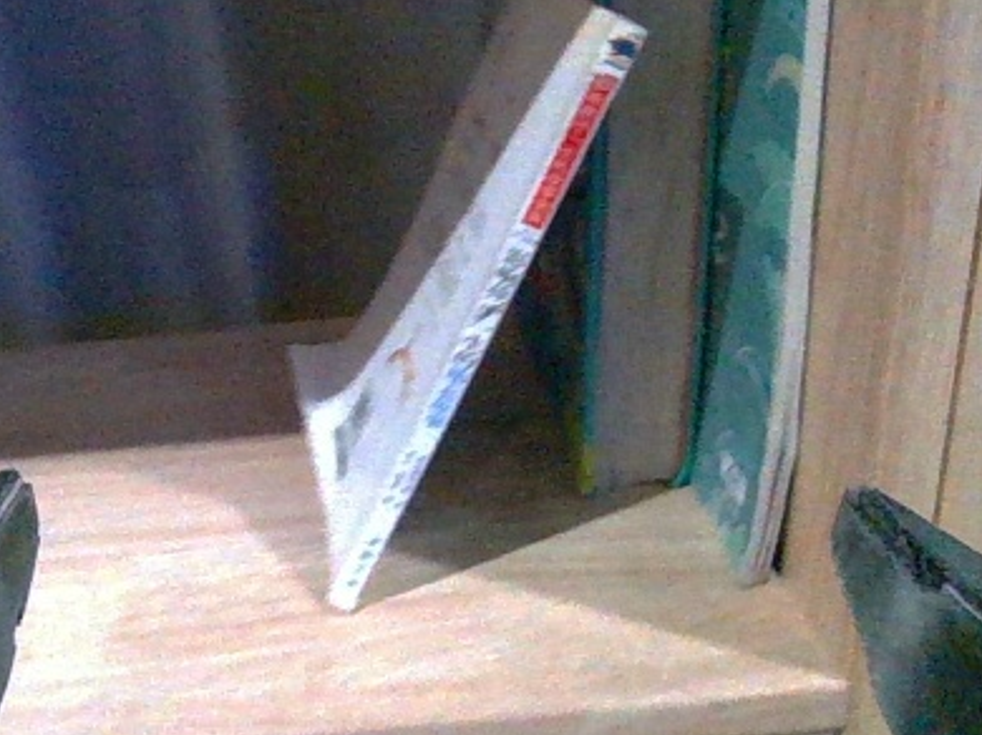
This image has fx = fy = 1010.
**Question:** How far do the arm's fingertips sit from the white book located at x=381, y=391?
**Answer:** approximately 26.7 cm

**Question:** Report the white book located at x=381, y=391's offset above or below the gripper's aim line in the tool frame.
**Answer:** down 14.3 cm

